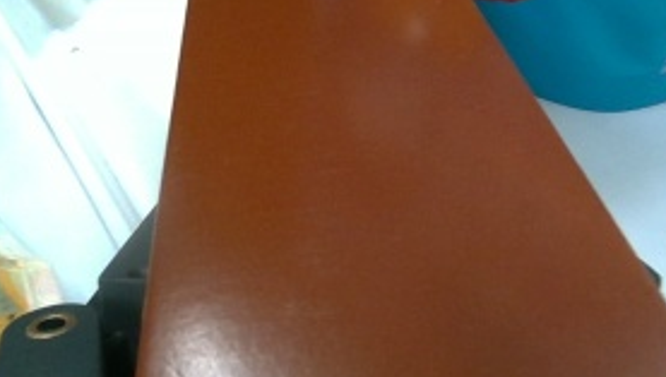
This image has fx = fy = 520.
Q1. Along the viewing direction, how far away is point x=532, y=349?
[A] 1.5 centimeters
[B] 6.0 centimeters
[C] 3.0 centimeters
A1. [B]

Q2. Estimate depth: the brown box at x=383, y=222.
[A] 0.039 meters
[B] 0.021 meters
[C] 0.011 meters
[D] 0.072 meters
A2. [D]

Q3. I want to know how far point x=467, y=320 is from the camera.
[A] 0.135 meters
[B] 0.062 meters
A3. [B]

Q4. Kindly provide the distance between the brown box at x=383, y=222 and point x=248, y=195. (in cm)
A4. 1.9 centimeters

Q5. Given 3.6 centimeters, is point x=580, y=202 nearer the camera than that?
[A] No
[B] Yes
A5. [A]

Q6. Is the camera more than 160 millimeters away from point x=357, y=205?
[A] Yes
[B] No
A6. [B]

